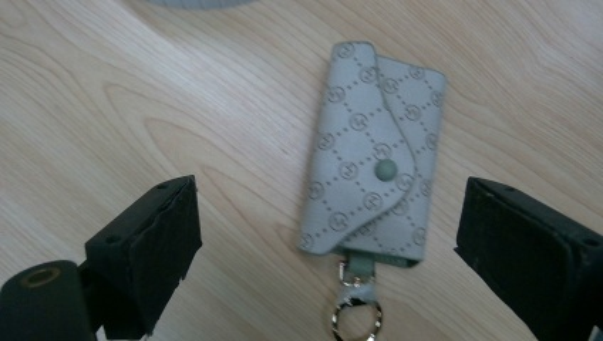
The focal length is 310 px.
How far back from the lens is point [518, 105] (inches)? About 7.3 in
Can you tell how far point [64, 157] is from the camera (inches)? About 6.2 in
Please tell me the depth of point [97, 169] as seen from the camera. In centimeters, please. About 15.7 cm
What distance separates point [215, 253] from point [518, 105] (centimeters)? About 19.6 cm
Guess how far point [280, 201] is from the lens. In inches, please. About 6.5 in
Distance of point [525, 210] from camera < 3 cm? No
